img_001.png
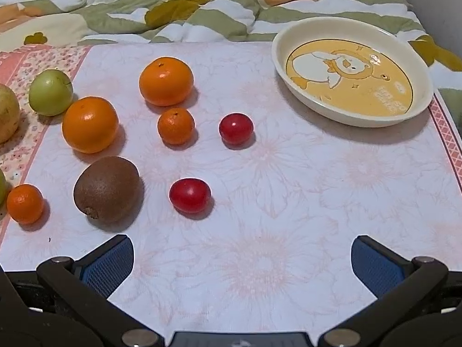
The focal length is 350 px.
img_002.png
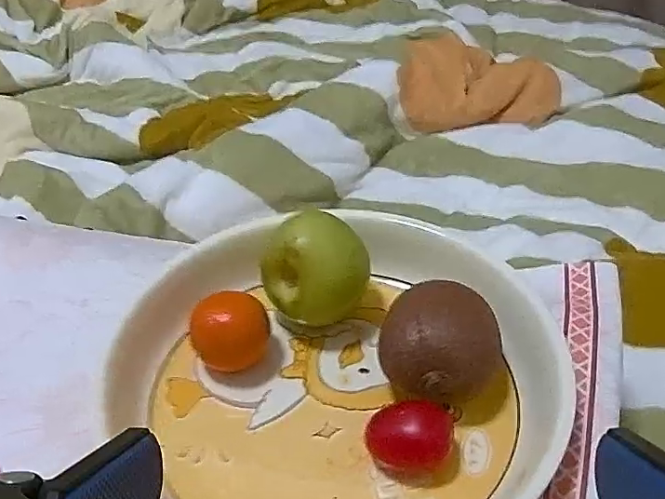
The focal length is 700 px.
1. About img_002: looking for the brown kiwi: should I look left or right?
right
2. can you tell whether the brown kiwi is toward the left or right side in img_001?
left
